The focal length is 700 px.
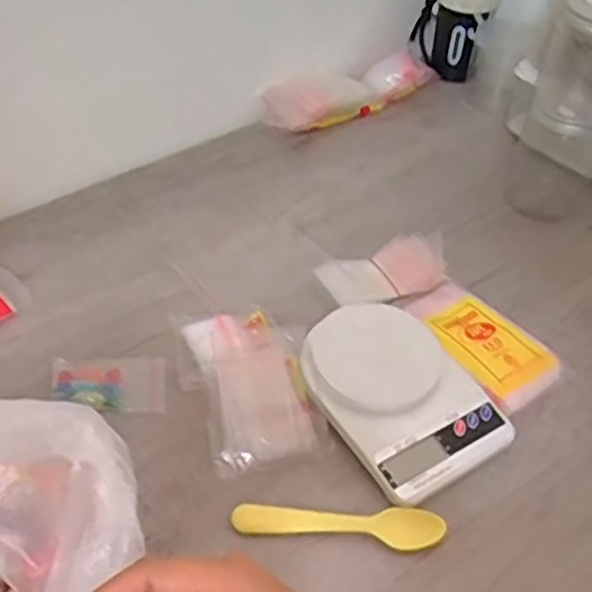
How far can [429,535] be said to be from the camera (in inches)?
20.43

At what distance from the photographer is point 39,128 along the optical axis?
781mm

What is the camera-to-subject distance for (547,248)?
78.5 cm

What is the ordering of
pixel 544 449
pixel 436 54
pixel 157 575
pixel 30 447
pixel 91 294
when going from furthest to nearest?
pixel 436 54 → pixel 91 294 → pixel 544 449 → pixel 30 447 → pixel 157 575

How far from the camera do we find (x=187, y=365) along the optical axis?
62.8cm

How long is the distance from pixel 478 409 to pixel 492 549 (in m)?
0.120

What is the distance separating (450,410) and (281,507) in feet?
0.547

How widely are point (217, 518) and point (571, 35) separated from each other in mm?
593

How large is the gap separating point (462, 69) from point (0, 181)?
0.655m

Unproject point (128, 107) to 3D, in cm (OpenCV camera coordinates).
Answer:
(-18.9, -21.3, 78.9)

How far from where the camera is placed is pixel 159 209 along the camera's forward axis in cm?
81.0

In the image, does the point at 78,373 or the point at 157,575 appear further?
the point at 78,373

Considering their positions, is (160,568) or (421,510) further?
(421,510)

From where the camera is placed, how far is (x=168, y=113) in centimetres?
81.5

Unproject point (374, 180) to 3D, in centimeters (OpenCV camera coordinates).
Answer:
(9.6, -14.2, 85.8)

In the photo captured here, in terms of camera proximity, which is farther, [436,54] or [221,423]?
[436,54]

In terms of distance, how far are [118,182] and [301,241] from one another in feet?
0.751

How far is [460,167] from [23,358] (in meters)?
0.566

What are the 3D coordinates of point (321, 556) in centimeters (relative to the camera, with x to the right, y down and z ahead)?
(1.8, 19.0, 51.1)

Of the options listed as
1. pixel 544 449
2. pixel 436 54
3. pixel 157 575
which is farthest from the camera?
pixel 436 54

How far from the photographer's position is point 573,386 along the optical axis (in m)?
0.637

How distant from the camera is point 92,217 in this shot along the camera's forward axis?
785 millimetres

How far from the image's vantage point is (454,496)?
54.2cm
